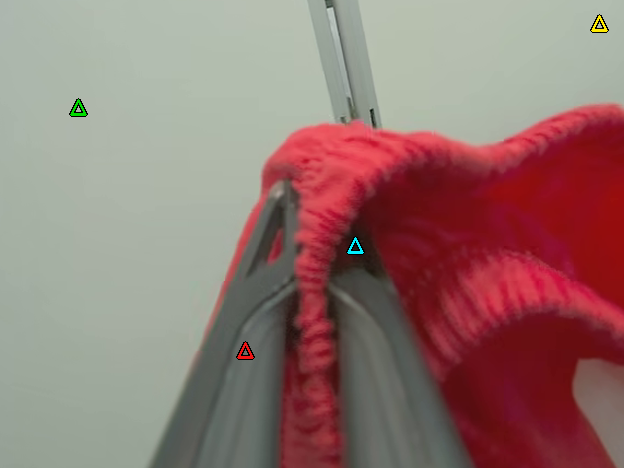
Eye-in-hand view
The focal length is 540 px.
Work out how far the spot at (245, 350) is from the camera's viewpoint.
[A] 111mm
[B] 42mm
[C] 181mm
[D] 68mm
[D] 68mm
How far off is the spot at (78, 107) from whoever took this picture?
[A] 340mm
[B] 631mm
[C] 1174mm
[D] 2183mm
[B] 631mm
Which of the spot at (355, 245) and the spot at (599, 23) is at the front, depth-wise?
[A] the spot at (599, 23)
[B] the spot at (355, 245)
[B] the spot at (355, 245)
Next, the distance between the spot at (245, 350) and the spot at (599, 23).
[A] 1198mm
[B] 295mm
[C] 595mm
[A] 1198mm
